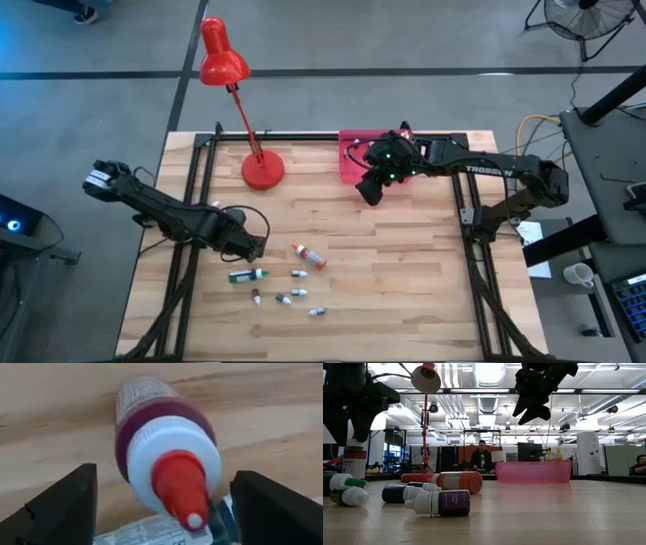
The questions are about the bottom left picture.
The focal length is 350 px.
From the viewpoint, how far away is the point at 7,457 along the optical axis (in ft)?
0.611

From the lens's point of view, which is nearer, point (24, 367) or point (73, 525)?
point (73, 525)

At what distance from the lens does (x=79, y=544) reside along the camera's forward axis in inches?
3.30

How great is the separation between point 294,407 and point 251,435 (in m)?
0.029

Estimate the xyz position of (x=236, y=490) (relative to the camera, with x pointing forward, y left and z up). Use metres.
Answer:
(0.105, -0.022, -0.010)

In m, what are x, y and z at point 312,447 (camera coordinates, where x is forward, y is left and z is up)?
(0.209, -0.088, 0.004)

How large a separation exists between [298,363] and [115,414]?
0.343 ft

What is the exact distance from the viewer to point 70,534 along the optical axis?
0.247 ft

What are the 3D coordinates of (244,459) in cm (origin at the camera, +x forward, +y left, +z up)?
(20.5, -4.8, -0.3)

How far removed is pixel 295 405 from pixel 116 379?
10.2 centimetres

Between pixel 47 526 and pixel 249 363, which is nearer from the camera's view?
pixel 47 526

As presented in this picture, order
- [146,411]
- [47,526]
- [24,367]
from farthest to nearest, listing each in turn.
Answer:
[24,367] > [146,411] > [47,526]

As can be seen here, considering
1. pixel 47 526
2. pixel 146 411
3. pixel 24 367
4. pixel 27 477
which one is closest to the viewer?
pixel 47 526

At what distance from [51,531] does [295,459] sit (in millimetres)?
176

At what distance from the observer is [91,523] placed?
97mm

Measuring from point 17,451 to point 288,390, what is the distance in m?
0.155

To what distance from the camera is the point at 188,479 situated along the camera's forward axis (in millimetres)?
87

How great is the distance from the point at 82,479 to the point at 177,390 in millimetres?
108

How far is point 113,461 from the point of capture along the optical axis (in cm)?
19.5

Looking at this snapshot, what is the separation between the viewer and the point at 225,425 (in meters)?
0.197

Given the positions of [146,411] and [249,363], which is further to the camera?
[249,363]

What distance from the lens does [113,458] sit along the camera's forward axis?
0.195m

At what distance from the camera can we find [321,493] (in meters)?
0.220
